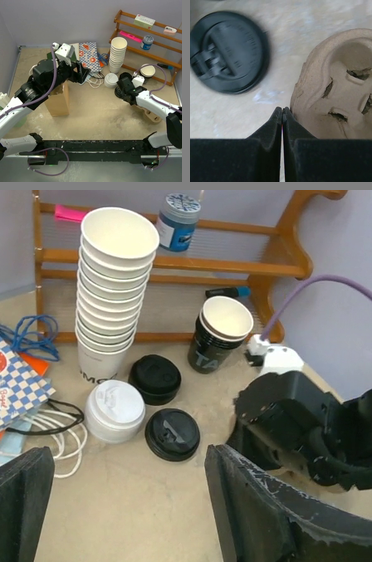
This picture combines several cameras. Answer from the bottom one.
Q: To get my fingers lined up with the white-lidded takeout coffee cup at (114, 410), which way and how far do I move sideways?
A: left 2in
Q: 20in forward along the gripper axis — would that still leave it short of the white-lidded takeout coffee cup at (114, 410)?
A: no
